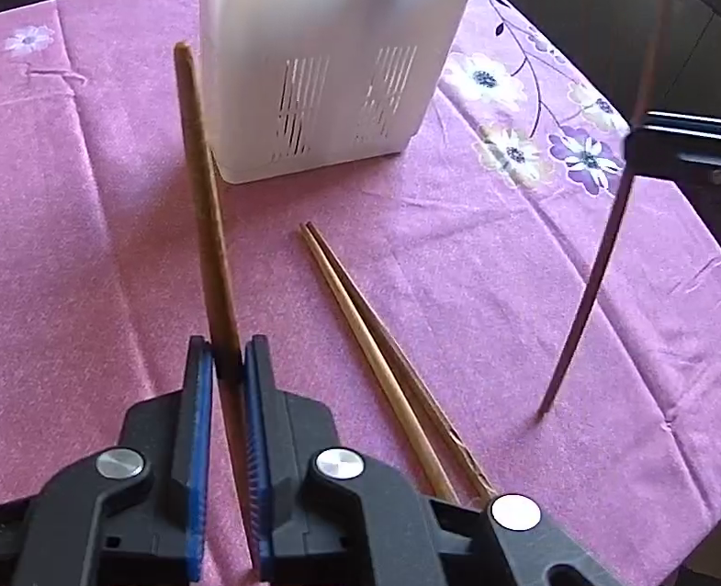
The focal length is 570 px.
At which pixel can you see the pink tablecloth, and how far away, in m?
(47, 259), 0.278 m

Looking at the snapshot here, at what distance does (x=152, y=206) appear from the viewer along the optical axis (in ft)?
1.021

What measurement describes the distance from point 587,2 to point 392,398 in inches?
28.58

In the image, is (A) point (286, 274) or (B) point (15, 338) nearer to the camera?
(B) point (15, 338)

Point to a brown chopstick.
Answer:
(203, 185)

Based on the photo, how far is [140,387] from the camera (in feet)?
0.848

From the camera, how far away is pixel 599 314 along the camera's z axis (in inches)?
13.65

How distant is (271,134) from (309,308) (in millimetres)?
98

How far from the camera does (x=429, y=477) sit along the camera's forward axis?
0.271 meters

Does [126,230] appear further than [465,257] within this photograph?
No

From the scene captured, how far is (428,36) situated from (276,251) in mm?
147

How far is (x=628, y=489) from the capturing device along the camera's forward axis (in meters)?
0.291

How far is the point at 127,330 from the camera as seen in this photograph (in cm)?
27.1

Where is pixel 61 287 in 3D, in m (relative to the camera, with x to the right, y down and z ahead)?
(-0.158, 0.000, 0.273)

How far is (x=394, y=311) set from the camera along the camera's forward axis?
315 millimetres

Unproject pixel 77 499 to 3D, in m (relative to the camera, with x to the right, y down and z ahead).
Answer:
(-0.037, 0.030, 0.068)

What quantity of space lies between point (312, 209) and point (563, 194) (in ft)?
0.623

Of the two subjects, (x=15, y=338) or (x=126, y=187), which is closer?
(x=15, y=338)

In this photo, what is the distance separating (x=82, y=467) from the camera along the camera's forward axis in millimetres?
74

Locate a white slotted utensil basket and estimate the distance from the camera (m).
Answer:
(336, 48), 0.263 m
